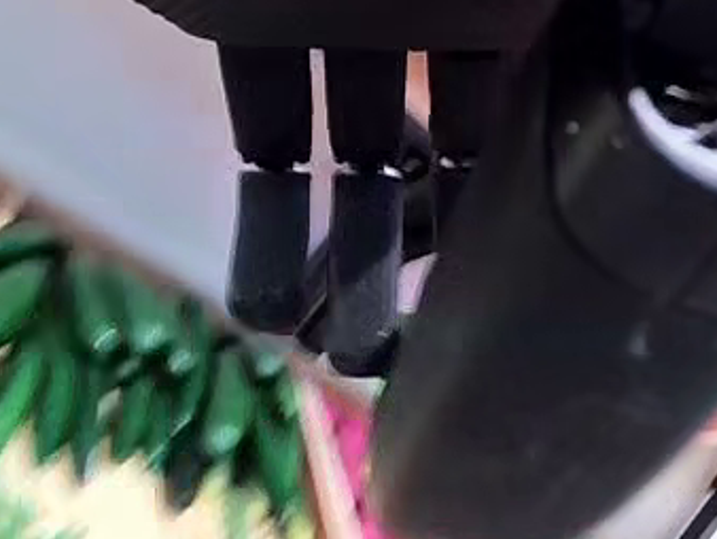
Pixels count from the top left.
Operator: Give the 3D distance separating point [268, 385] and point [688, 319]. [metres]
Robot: 0.637 metres.
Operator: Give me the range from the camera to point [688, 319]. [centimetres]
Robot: 5.1 centimetres.
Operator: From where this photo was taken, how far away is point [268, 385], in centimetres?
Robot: 66.8 centimetres.
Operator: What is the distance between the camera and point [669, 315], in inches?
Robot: 2.0 inches.
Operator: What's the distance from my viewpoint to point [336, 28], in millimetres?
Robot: 81 millimetres.
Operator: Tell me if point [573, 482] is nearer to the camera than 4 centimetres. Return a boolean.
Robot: False
